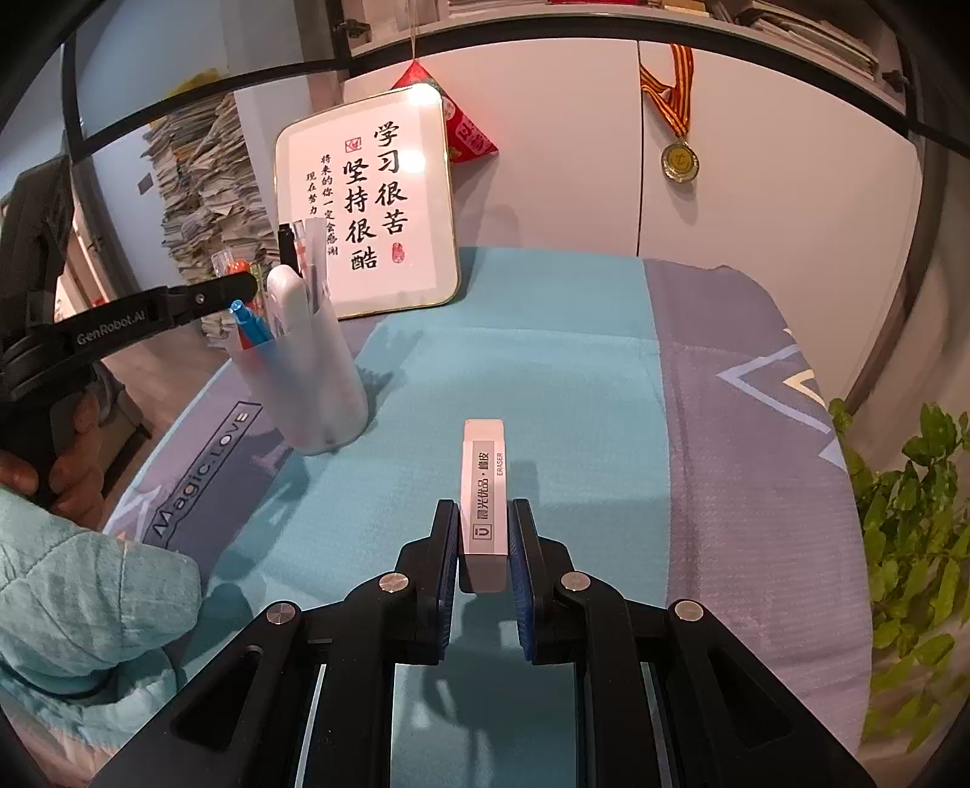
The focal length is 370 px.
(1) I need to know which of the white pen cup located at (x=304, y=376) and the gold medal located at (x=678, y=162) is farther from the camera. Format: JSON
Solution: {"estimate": "gold medal"}
